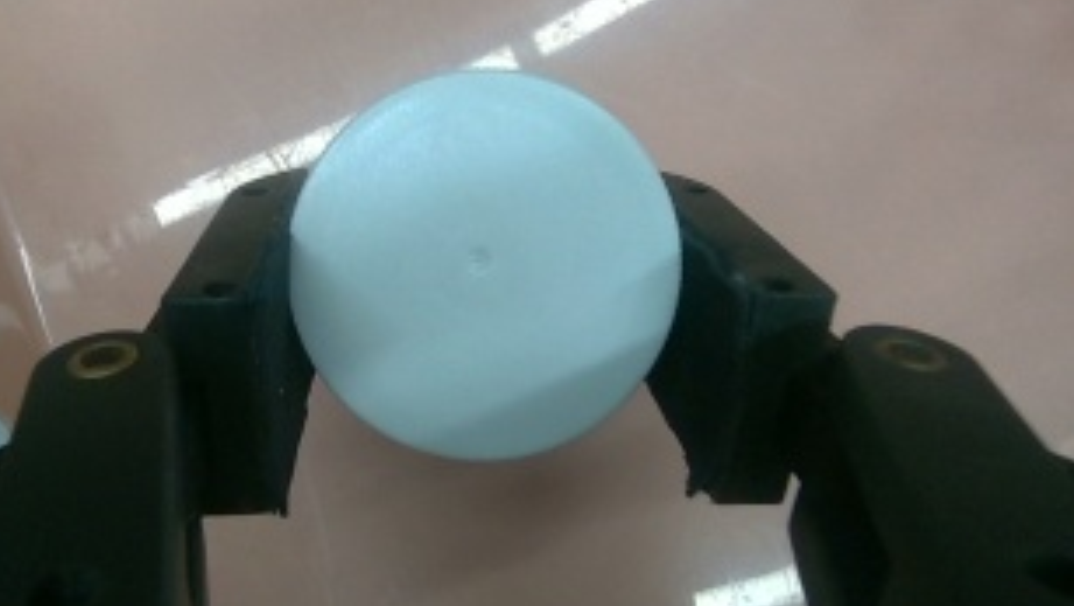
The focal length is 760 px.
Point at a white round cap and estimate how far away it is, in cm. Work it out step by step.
Pixel: (484, 271)
Edges: (484, 71), (484, 457)
Size in the image = 457 - 71 = 386 px
Physical size ~ 3.7 cm
Depth = focal length * physical size / size in the image = 760 * 3.7 / 386 = 7.3 cm
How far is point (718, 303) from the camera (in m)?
0.072
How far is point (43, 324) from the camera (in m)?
0.141
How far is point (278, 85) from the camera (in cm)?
13.9
